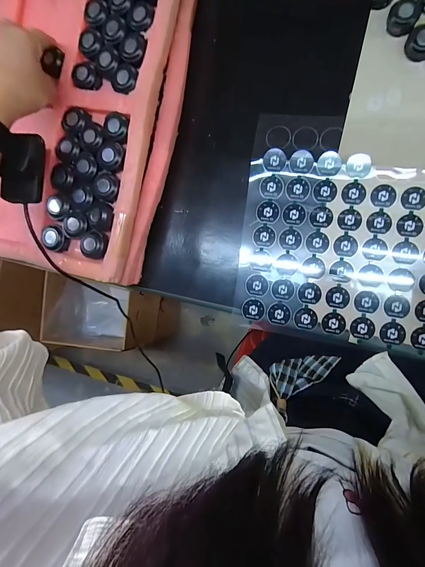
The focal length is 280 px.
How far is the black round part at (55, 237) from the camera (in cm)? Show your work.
Edges: (41, 240), (69, 240)
Physical span ≈ 3.2 cm
Span in pixels = 69 - 41 = 28 px
Depth = focal length * physical span / span in pixels = 280 * 3.2 / 28 = 32.0 cm
